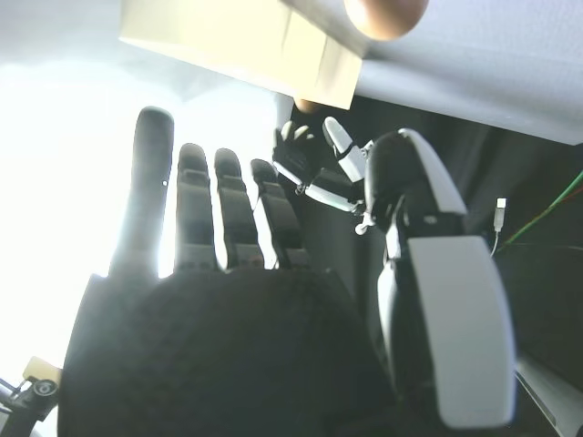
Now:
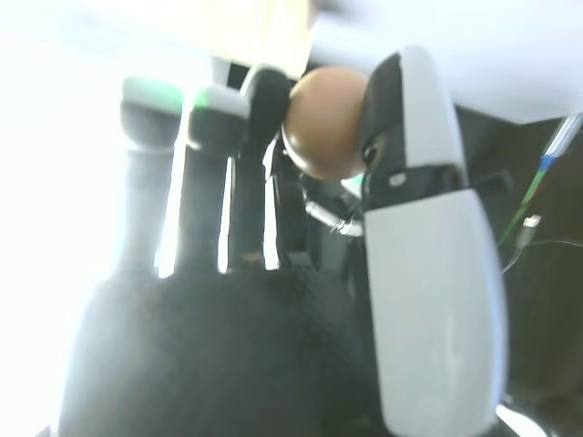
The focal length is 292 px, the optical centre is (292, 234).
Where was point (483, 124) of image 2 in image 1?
[532, 149]
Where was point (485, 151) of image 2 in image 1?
[536, 175]
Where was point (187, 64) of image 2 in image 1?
[254, 107]
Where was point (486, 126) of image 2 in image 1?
[536, 150]
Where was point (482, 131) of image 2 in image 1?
[531, 156]
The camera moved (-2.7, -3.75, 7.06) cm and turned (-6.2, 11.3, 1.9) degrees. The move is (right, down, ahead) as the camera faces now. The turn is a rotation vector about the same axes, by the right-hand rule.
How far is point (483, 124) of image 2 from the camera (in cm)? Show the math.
Same point in image 1: (532, 149)
Lens distortion: too large to triangulate
Estimated depth ≈ 70.3 cm
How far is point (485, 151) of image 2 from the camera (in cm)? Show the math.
Same point in image 1: (536, 175)
Lens distortion: too large to triangulate
Estimated depth ≈ 71.8 cm
